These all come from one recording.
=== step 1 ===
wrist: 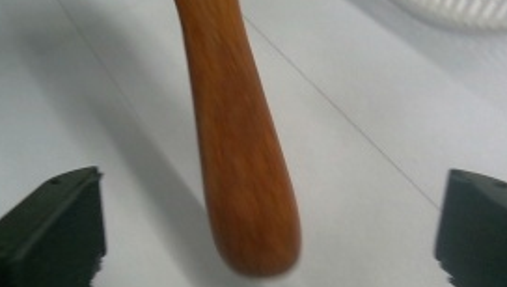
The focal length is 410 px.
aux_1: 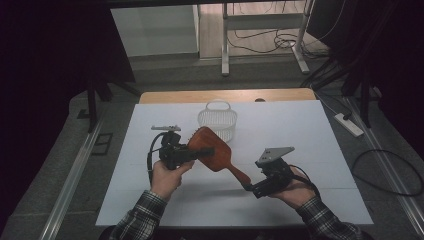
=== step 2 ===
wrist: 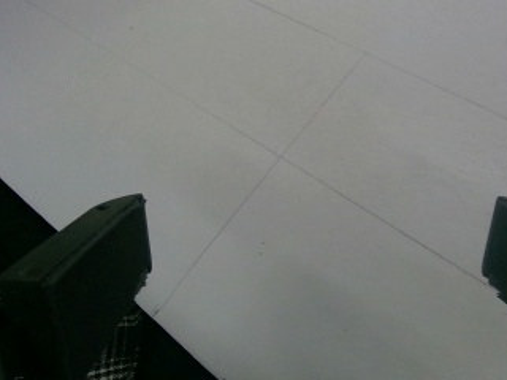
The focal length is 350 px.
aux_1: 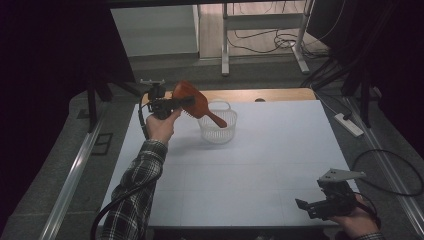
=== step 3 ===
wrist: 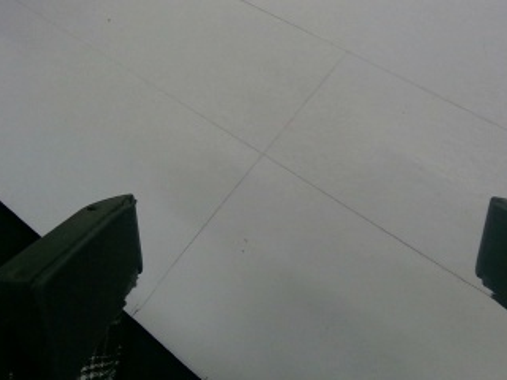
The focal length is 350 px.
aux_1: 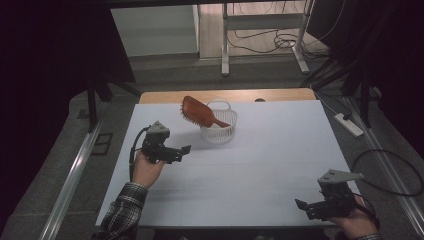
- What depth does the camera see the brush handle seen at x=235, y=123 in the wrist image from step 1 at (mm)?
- The estimated depth of the brush handle seen at x=235, y=123 in the wrist image from step 1 from the camera is 129 millimetres.
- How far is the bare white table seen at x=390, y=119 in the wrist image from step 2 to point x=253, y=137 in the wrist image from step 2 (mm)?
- The bare white table seen at x=390, y=119 in the wrist image from step 2 and point x=253, y=137 in the wrist image from step 2 sit about 82 millimetres from each other.
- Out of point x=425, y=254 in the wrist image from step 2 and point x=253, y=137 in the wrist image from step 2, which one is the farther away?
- From the camera's viewpoint, the farther of point x=425, y=254 in the wrist image from step 2 and point x=253, y=137 in the wrist image from step 2 is point x=253, y=137 in the wrist image from step 2.
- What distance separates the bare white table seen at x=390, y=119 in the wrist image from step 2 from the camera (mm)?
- The depth of the bare white table seen at x=390, y=119 in the wrist image from step 2 is 197 millimetres.
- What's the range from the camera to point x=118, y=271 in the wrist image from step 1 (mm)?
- Looking through the camera, point x=118, y=271 in the wrist image from step 1 is about 185 millimetres away.
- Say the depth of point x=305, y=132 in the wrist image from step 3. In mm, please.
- Along the camera's viewing axis, point x=305, y=132 in the wrist image from step 3 is 203 millimetres out.
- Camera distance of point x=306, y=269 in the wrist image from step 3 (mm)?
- Along the camera's viewing axis, point x=306, y=269 in the wrist image from step 3 is 174 millimetres out.
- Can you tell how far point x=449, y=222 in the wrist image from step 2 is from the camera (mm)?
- From where the picture was taken, point x=449, y=222 in the wrist image from step 2 is about 169 millimetres away.
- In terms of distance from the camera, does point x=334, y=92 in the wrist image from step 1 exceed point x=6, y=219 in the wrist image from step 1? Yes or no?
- Yes
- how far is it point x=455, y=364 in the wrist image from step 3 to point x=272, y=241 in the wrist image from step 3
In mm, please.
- The estimated distance from point x=272, y=241 in the wrist image from step 3 to point x=455, y=364 in the wrist image from step 3 is 102 millimetres.
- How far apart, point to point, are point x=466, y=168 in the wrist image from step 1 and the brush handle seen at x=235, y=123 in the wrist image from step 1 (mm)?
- Point x=466, y=168 in the wrist image from step 1 and the brush handle seen at x=235, y=123 in the wrist image from step 1 sit about 136 millimetres from each other.
